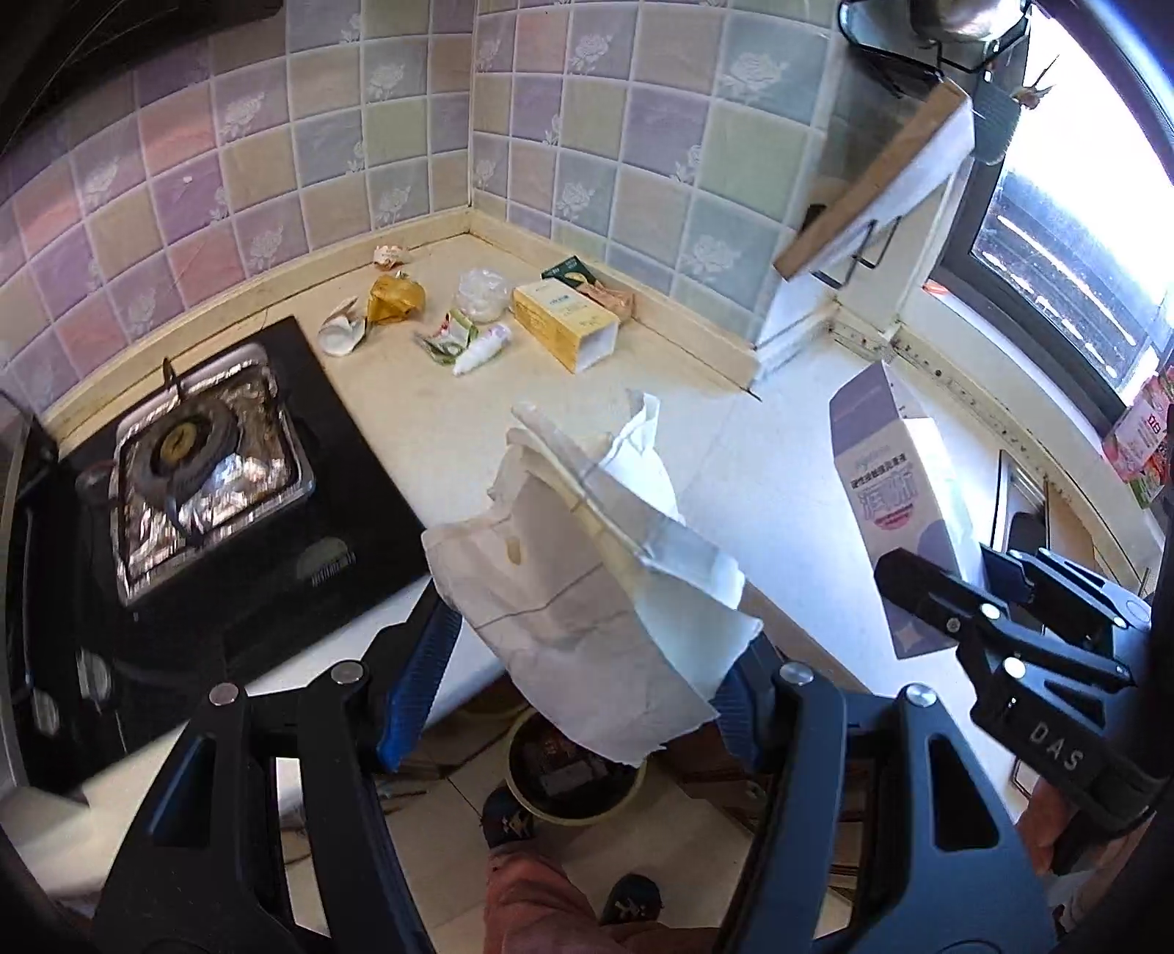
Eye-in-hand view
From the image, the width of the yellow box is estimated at 0.066 m.
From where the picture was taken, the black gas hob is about 0.261 m away.
